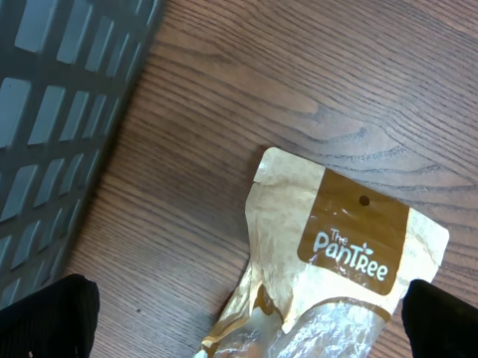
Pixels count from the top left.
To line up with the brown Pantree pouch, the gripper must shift right.
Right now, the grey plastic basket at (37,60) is 10.6 centimeters from the gripper tips.
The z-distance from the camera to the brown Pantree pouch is 21.0 centimeters.
